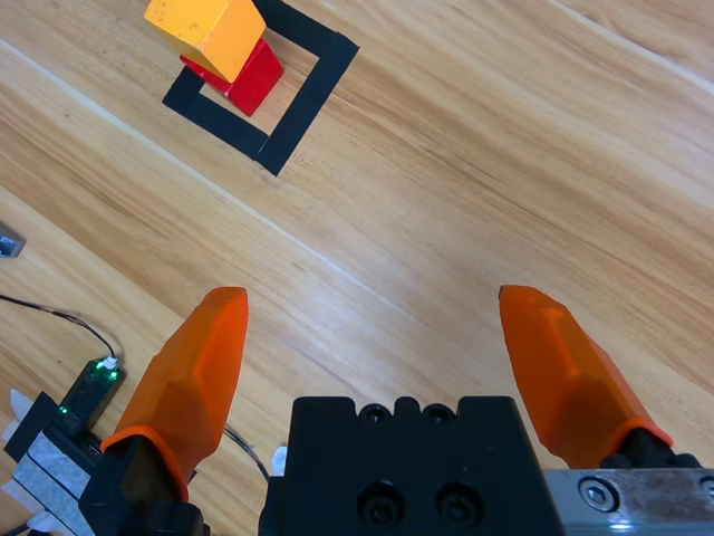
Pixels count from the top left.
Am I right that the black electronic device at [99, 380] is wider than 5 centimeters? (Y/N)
N.
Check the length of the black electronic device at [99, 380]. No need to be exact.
Estimated 6 centimeters.
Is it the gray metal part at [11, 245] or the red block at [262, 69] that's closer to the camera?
The red block, it seems.
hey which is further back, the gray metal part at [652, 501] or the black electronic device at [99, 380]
the black electronic device
